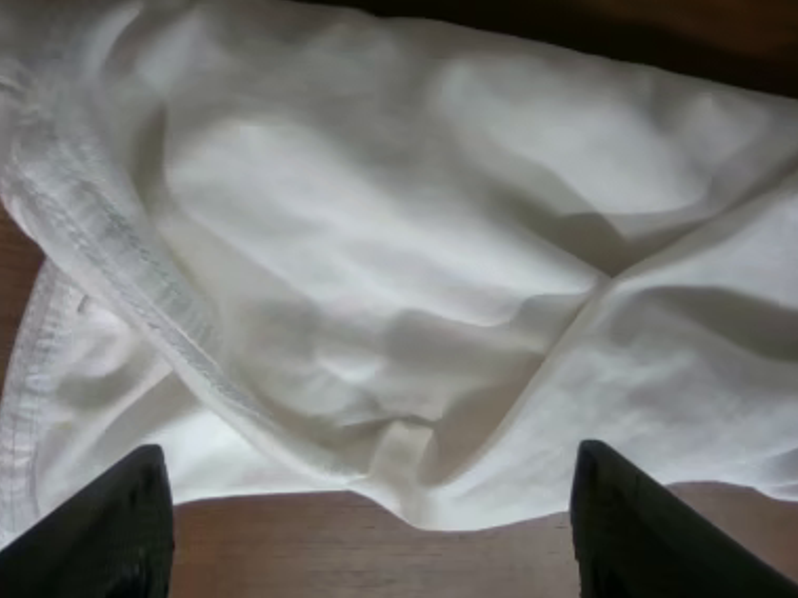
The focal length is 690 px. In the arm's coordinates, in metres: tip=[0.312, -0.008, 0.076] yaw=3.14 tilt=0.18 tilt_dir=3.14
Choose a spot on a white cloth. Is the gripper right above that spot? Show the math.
White cloth: pixel (443, 247)
Spot straight below the gripper: (324, 265)
Error right in the picture ~ 0.026 m
Error up in the picture ~ 0.005 m
Picture right, in the arm's axes = (cos(yaw), sin(yaw)) = (cos(3.14), sin(3.14)) = (-1.000, 0.002)
Picture up, in the arm's axes = (-sin(yaw), cos(yaw)) = (-0.002, -1.000)
Move = error right * picture right + error up * picture up = 0.026 * (-1.000, 0.002) + 0.005 * (-0.002, -1.000) = (-0.026, -0.005) m
Goal = tip + move = (0.312, -0.008) + (-0.026, -0.005) = (0.286, -0.013) m
Length of the move = sqrt((-0.026)**2 + (-0.005)**2) = 0.026 m
Lined up (within 0.02 m)? 0.026 >= 0.02, so no
